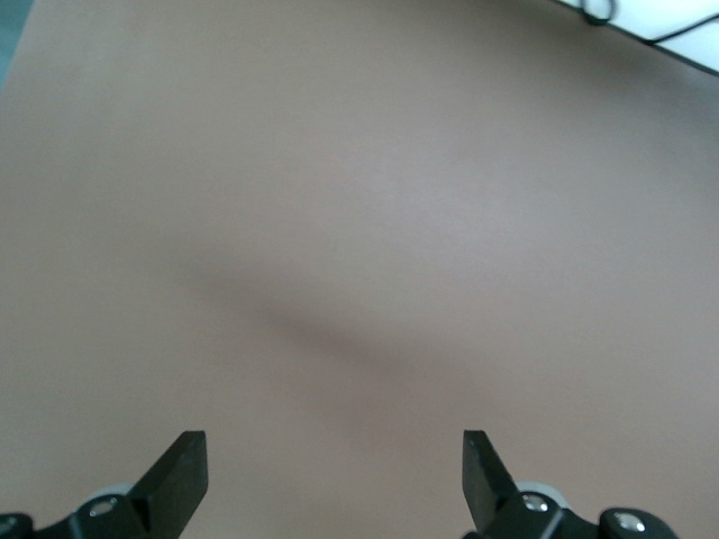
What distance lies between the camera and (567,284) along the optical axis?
524 mm

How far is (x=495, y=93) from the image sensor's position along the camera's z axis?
0.51 m

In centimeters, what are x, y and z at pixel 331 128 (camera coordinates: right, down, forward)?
(-3.7, -17.6, 52.4)

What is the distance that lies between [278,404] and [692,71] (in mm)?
634

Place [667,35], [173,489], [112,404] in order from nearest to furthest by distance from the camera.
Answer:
[173,489] < [667,35] < [112,404]

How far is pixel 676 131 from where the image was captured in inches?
19.88

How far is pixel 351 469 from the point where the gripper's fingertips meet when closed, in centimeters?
43.3

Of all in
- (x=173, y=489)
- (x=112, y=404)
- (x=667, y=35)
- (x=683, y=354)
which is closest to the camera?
(x=173, y=489)

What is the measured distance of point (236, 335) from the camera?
55.0 cm

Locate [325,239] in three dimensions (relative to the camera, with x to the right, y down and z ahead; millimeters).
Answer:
(-46, -43, 535)

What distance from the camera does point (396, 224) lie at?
20.83 inches

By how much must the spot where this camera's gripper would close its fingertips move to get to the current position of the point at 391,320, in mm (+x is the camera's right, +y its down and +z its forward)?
(46, -5, 374)

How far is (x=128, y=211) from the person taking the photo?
54.4 cm

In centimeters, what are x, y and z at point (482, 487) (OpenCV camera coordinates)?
(3.4, 6.1, 12.3)

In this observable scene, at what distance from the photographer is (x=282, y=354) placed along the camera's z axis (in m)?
0.55

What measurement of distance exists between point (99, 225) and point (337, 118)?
12.95 inches

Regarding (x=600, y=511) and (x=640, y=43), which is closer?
(x=640, y=43)

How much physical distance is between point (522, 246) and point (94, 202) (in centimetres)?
53.4

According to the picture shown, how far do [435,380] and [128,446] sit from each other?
16.10 inches

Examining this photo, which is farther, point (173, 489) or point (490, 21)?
point (490, 21)

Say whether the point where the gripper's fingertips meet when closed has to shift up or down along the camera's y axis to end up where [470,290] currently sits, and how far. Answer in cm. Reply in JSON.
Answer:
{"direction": "up", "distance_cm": 4.3}

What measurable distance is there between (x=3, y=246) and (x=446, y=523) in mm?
668

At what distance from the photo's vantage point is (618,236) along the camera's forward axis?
1.695 feet

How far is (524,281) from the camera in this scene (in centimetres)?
52.6

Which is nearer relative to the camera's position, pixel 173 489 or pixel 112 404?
pixel 173 489

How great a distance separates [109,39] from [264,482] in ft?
1.92

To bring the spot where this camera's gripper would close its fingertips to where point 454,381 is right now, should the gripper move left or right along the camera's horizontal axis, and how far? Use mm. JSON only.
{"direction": "right", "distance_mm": 124}
